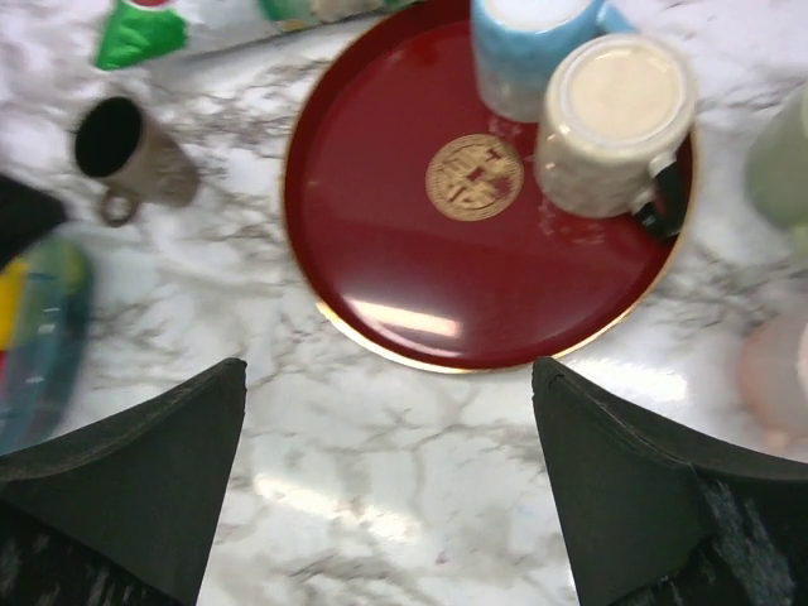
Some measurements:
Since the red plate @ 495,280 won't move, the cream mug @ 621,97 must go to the left in the image to meet it.
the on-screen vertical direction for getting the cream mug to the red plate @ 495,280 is down
